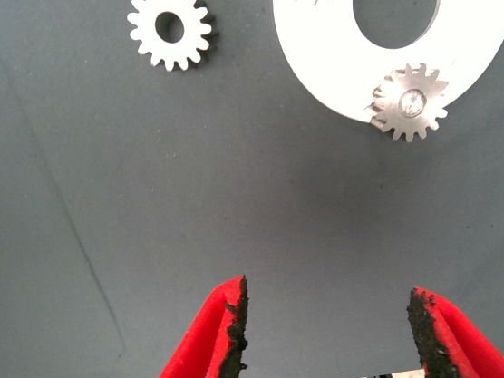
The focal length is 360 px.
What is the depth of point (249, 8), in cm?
20.0
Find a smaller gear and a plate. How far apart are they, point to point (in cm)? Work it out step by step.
Smaller gear: at (170, 28), depth ≈ 20.2 cm
Plate: at (326, 63), depth ≈ 21.0 cm
Offset across the image ≈ 9.2 cm
Depth offset = 21.0 - 20.2 = 0.8 cm
Straight-line distance = √(offset across the image² + depth offset²) = √(9.2² + 0.8²) = 9.2 cm
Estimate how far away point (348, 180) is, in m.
0.248
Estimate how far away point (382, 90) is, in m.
0.210
